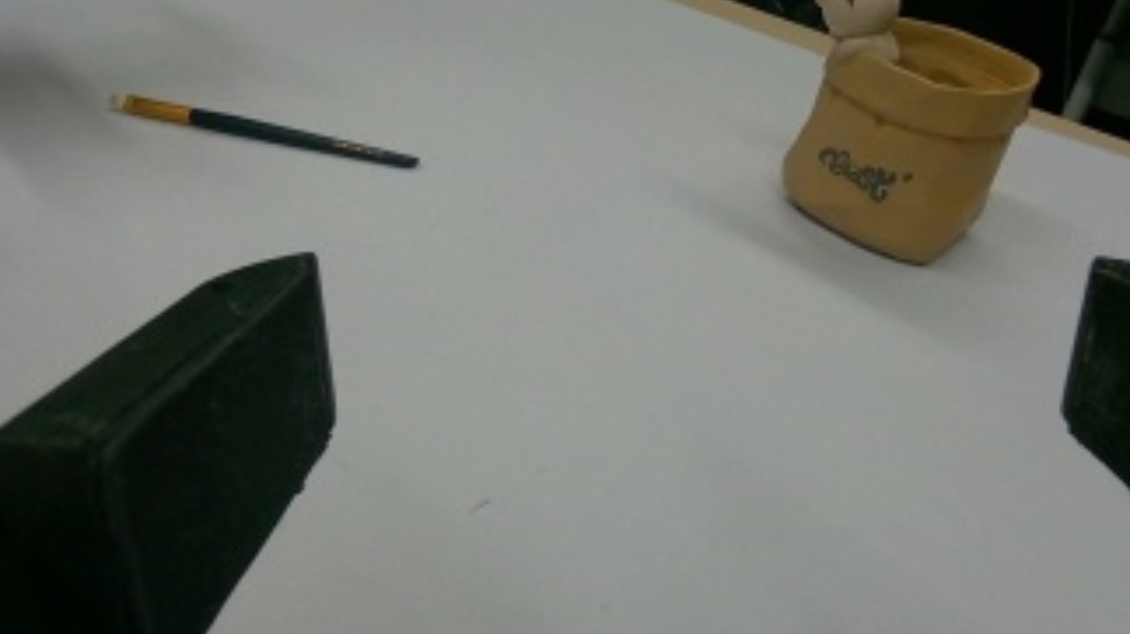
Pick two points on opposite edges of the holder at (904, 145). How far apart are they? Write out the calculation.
Real size ≈ 9.8 cm
Edges: (836, 230), (934, 25)
Size in the image = √((934 - 836)² + (230 - 25)²) = 227 px
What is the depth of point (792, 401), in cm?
24.0
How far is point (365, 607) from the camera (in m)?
0.174
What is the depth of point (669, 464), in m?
0.215
